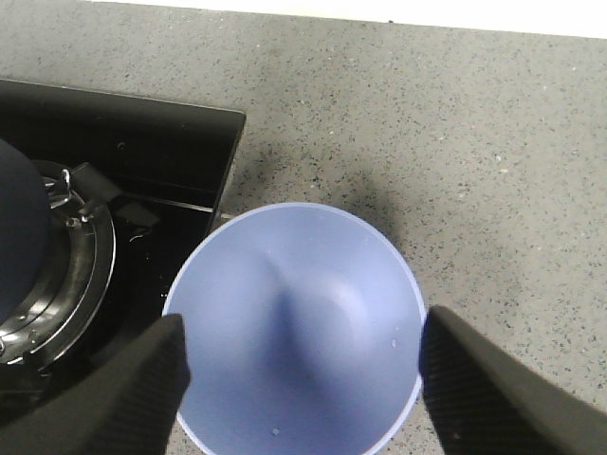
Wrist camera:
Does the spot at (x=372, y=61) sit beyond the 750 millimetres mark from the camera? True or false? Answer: False.
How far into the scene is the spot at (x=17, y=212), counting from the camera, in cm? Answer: Approximately 27.7 centimetres.
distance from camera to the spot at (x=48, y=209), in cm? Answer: Approximately 30.9 centimetres.
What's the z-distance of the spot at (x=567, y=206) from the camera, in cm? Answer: Approximately 32.7 centimetres.
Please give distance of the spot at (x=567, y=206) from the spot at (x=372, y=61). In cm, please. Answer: Approximately 19.1 centimetres.
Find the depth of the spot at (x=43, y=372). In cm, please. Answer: Approximately 33.4 centimetres.
